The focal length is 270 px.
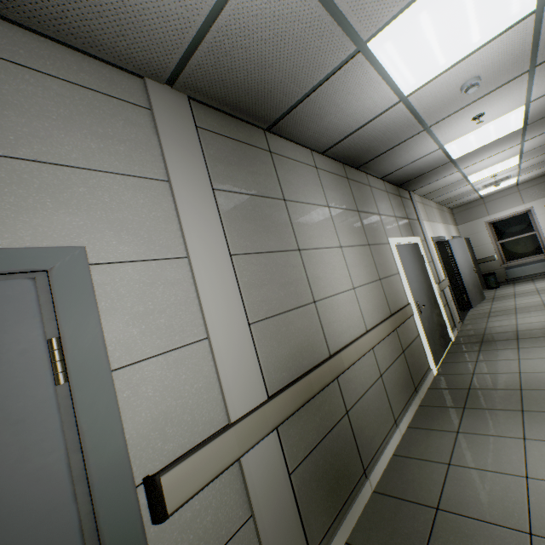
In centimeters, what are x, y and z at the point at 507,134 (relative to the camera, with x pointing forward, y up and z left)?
(444, 226, -384)

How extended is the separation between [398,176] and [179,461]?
5.32 metres

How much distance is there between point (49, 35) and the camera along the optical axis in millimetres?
1354

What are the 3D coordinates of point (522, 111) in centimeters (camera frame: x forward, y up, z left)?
(371, 220, -341)

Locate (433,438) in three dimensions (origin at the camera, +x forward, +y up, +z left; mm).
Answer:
(2688, -1642, -1583)

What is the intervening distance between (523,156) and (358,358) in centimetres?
667

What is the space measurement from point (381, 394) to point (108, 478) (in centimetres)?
254

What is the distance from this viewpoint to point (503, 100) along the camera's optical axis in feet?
10.8

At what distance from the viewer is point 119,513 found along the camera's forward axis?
1.06 meters

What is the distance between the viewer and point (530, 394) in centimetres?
296

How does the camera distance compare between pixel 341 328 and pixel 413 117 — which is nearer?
pixel 341 328

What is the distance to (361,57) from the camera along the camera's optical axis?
2.03 meters

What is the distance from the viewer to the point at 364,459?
2.33 metres

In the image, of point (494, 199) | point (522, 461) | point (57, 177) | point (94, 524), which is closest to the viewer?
point (94, 524)

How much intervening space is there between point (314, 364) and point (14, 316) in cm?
185

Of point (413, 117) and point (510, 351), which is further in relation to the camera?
point (510, 351)

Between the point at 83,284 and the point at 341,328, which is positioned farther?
the point at 341,328

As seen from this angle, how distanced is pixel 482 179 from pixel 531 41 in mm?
5678

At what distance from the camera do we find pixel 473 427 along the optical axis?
8.84ft

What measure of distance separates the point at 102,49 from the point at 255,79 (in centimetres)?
96

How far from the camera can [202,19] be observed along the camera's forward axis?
4.83 ft

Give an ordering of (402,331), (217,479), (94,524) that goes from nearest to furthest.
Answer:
(94,524) < (217,479) < (402,331)

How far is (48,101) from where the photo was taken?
131 centimetres
